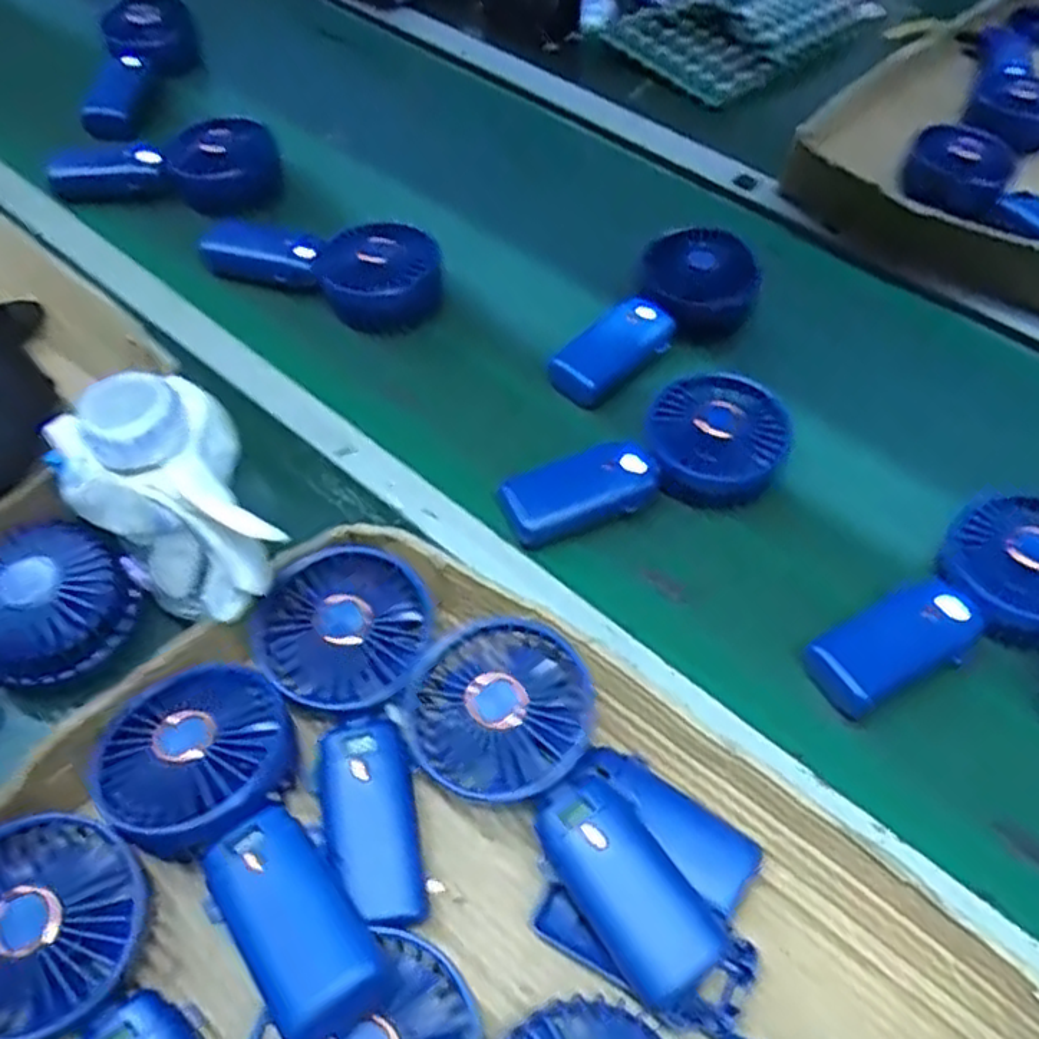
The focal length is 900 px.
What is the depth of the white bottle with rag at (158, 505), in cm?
43.8
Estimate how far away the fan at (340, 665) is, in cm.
44.1
